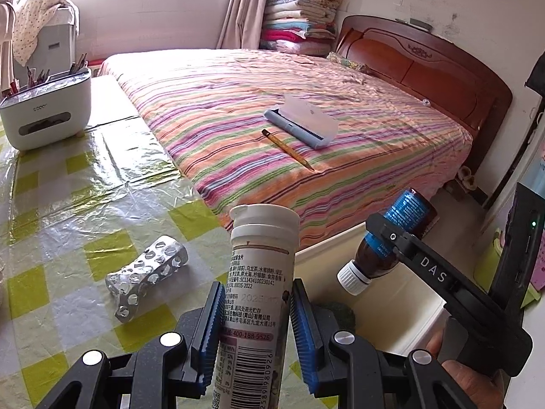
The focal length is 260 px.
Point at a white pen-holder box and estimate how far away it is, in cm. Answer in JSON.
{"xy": [46, 114], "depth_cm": 32.5}
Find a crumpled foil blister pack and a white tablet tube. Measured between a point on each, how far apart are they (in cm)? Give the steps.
Crumpled foil blister pack: pixel (148, 275), depth ≈ 22.3 cm
White tablet tube: pixel (254, 313), depth ≈ 9.8 cm
Difference across the image ≈ 9.8 cm
Depth difference = 22.3 - 9.8 = 12.5 cm
Total distance = √(difference across the image² + depth difference²) = √(9.8² + 12.5²) = 15.9 cm
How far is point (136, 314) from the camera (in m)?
0.213
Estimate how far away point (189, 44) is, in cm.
220.4
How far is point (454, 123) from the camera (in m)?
1.327
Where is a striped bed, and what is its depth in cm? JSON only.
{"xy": [225, 111], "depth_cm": 55.5}
